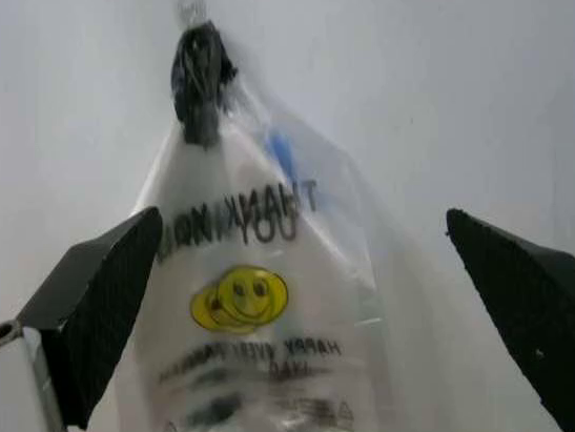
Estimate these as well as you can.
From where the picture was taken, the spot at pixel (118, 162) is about 17.7 inches away.
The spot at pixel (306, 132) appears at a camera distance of 16.5 inches.
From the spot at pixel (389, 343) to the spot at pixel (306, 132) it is 9.0 inches.
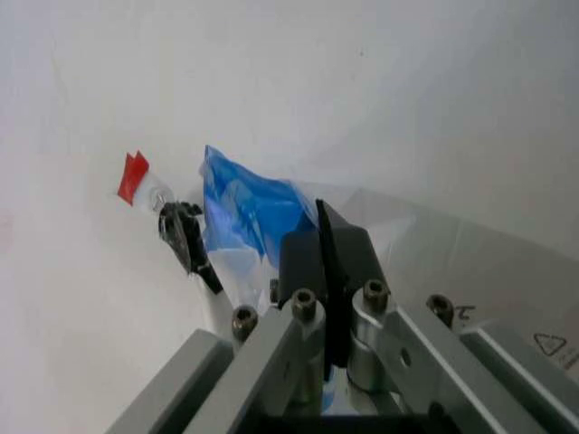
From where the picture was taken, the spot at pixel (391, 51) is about 11.7 inches away.
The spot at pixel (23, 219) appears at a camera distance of 17.8 inches.
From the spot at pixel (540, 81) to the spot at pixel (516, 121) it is 1.2 inches.
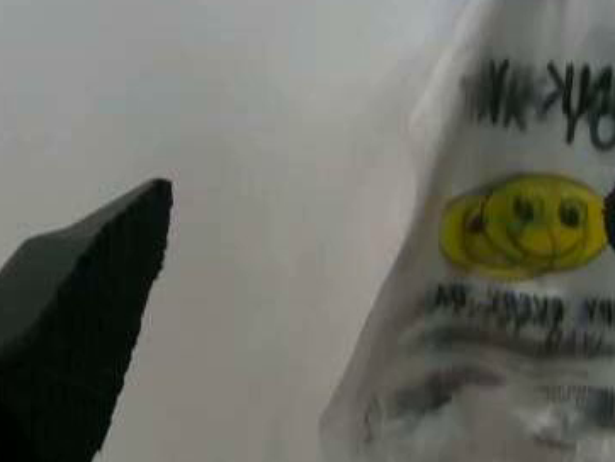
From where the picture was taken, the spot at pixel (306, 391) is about 19.1 inches away.
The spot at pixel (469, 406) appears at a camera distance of 19.4 inches.
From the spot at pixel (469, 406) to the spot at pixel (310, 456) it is 5.8 inches.
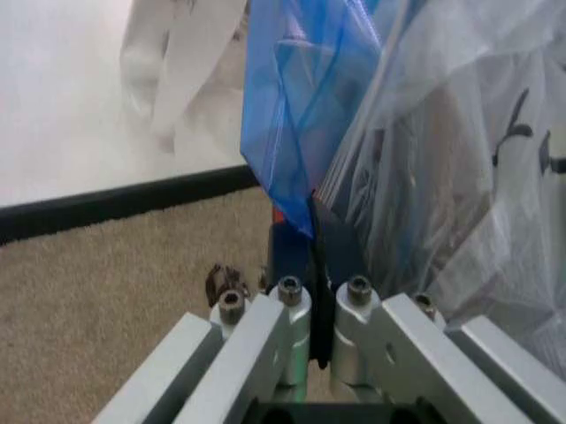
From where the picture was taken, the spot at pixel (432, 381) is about 2.5 inches away.
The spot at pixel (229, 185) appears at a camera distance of 21.7 inches.
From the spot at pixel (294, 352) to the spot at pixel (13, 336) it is 16.9 inches.
